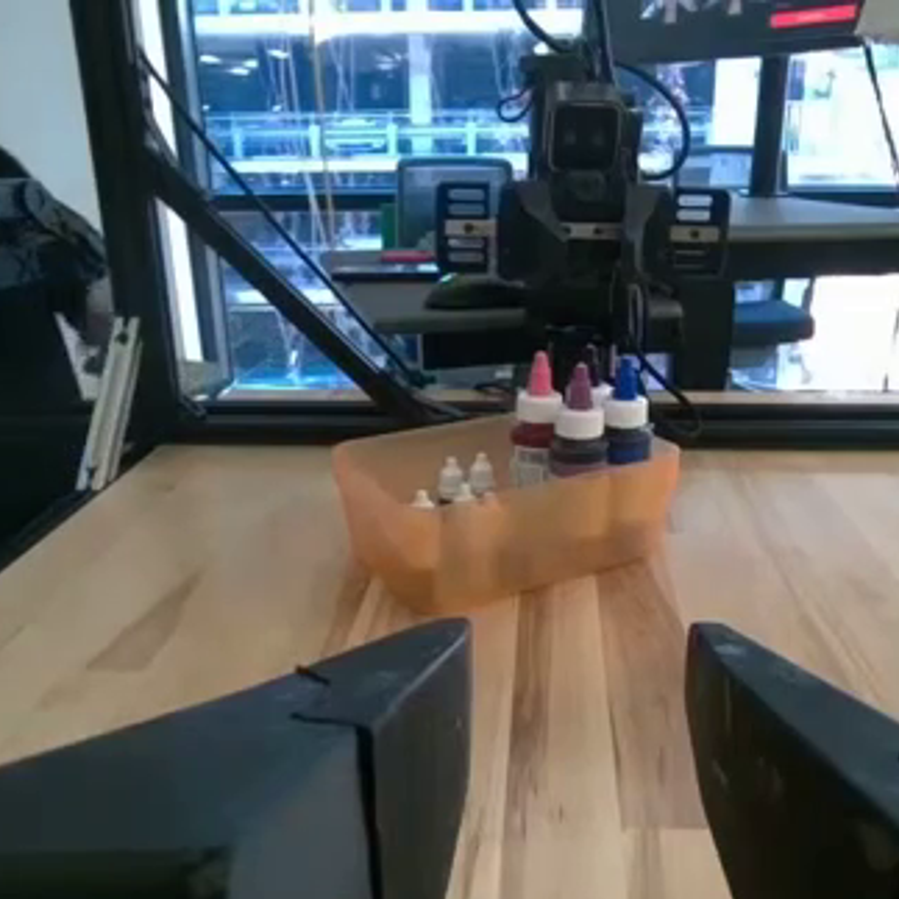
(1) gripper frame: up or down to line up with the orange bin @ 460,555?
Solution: down
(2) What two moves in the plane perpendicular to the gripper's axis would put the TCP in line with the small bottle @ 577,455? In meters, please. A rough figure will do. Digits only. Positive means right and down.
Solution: 0.03, 0.10
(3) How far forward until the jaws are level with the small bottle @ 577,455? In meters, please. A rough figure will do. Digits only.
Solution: 0.40
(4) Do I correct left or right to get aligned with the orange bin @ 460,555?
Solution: left
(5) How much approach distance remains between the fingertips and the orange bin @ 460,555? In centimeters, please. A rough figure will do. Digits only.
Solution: 34
